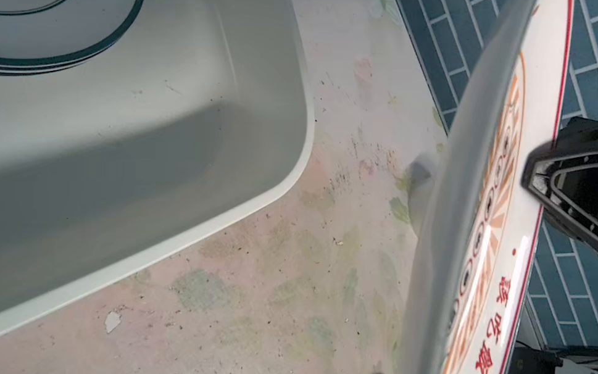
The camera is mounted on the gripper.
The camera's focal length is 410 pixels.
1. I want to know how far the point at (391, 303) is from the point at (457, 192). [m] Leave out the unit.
0.483
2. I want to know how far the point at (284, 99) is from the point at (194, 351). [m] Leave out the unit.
0.198
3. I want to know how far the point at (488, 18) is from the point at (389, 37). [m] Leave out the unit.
0.178
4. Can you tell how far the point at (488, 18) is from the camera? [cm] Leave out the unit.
61.8
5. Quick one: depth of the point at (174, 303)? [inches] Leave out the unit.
14.2
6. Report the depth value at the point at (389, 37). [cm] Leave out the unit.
61.0
